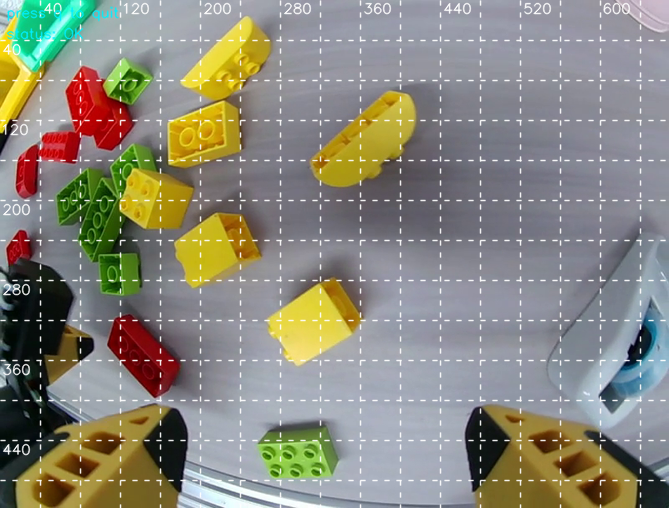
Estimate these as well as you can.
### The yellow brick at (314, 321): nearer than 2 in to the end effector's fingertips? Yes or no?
no

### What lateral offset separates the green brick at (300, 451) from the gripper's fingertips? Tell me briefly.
0.9 in left, approximately.

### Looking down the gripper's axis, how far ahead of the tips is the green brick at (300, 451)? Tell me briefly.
Around 2.6 in forward.

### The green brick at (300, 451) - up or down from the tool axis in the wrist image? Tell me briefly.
Move the hand down.

